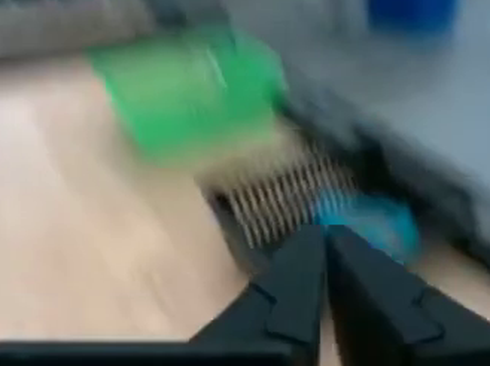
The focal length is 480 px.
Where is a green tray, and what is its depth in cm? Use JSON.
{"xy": [194, 82], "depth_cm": 51.2}
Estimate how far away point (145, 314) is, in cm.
29.8
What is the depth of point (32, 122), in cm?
49.5
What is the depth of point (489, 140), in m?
2.182
